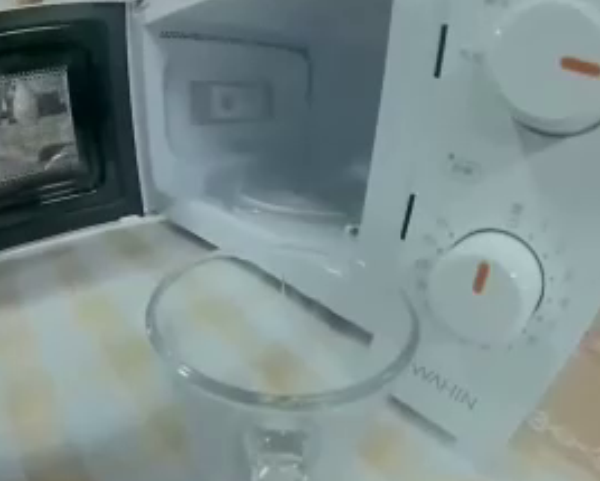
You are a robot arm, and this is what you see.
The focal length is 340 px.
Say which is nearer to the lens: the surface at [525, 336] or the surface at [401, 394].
the surface at [525, 336]
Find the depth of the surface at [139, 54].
~32.7 cm
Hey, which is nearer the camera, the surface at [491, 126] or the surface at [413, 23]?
the surface at [491, 126]
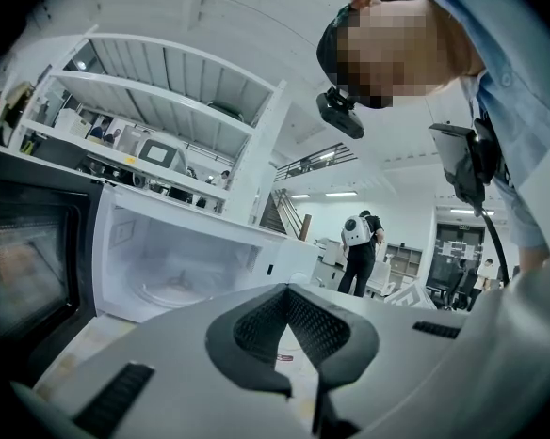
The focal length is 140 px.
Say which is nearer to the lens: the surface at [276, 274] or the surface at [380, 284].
the surface at [276, 274]
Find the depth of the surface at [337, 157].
~390.5 cm
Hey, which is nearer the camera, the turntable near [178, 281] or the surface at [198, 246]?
the turntable near [178, 281]
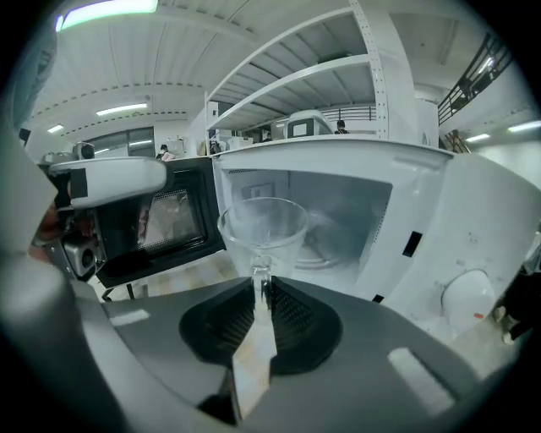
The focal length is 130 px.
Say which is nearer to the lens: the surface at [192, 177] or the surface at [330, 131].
the surface at [192, 177]
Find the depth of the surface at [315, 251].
~26.8 cm
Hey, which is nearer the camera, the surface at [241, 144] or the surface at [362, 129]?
the surface at [241, 144]
